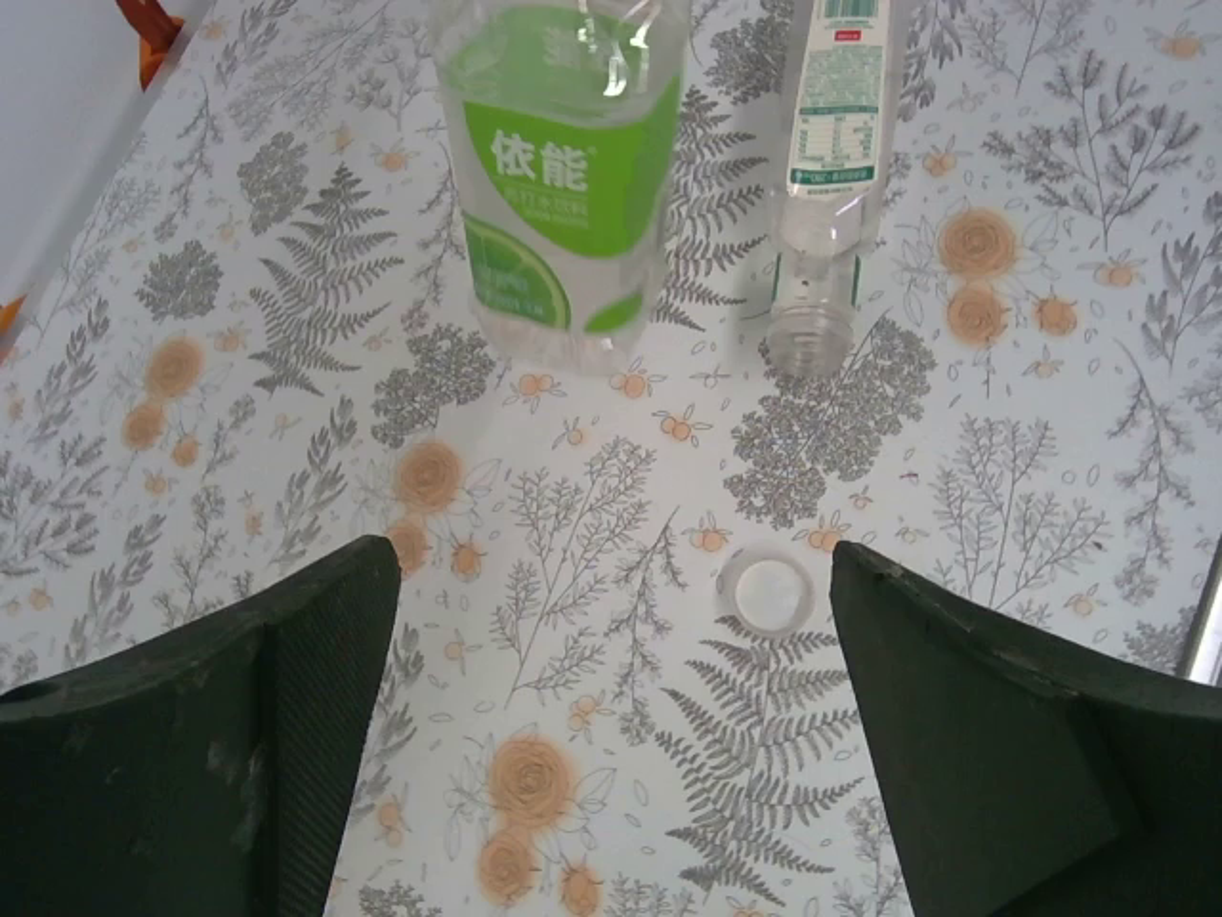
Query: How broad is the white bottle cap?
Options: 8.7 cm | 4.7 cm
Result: 4.7 cm
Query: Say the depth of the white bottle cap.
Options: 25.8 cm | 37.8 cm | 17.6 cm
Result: 37.8 cm
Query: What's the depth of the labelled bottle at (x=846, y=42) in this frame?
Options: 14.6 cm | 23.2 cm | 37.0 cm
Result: 37.0 cm
